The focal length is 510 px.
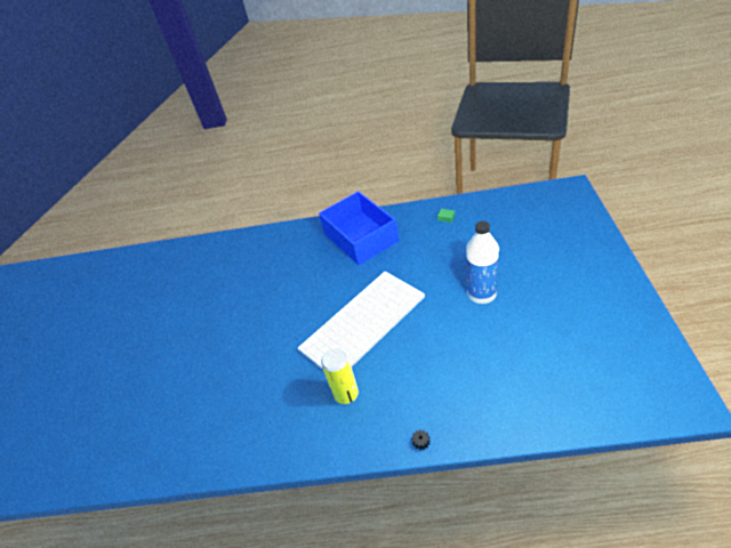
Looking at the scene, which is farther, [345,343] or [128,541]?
[128,541]

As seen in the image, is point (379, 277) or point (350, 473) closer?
point (350, 473)

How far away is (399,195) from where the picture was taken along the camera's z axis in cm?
256.1

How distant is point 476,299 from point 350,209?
1.562 ft

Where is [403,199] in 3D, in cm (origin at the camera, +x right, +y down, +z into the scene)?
(18.9, -37.0, 253.7)

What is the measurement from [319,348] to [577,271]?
0.642 m

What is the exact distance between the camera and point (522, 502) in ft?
4.861

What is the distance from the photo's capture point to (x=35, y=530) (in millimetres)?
1652

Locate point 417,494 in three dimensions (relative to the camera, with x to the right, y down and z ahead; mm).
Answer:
(156, 665, 1543)

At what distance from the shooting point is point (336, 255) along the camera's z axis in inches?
55.17

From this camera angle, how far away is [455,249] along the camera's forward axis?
1.345 m

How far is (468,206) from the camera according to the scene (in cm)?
145.7

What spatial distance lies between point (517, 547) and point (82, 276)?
145.6cm

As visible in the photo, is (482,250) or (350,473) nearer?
(350,473)

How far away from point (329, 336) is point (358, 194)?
1.520 feet

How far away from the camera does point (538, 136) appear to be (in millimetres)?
1947

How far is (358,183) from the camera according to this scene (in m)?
2.689
